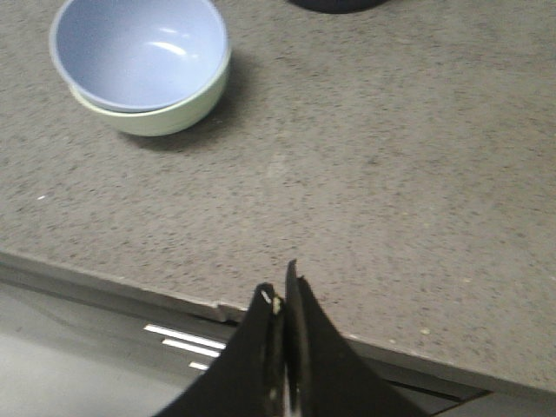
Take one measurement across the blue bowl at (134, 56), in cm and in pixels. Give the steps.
Real span ≈ 12.7 cm
Edges: (51, 56), (227, 56)
Span in pixels = 227 - 51 = 176 px
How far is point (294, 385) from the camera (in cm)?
9.2
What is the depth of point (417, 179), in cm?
33.3
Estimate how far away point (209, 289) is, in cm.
30.0
